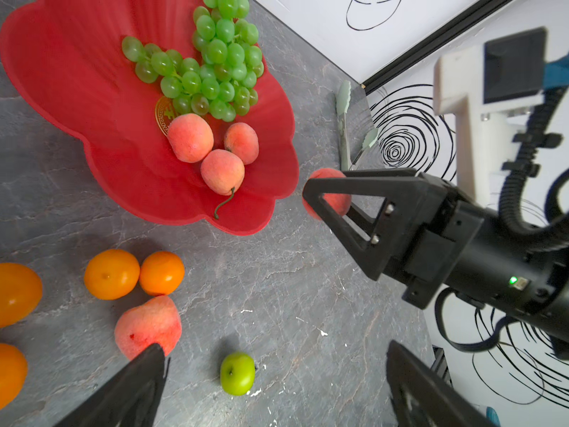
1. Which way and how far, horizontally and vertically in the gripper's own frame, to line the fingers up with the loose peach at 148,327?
left by 85 millimeters, down by 45 millimeters
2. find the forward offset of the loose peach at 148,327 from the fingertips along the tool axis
about 48 millimeters
